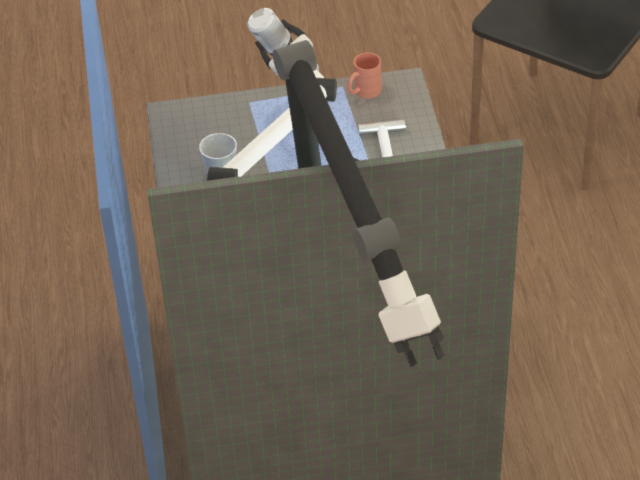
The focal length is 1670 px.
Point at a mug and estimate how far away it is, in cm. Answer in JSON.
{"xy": [366, 76], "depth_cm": 401.6}
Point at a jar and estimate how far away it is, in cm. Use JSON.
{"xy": [268, 30], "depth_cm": 386.8}
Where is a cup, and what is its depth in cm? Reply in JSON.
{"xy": [217, 150], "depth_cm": 389.5}
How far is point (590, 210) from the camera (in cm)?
491.0
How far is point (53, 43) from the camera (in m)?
5.544
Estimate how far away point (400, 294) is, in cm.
295.8
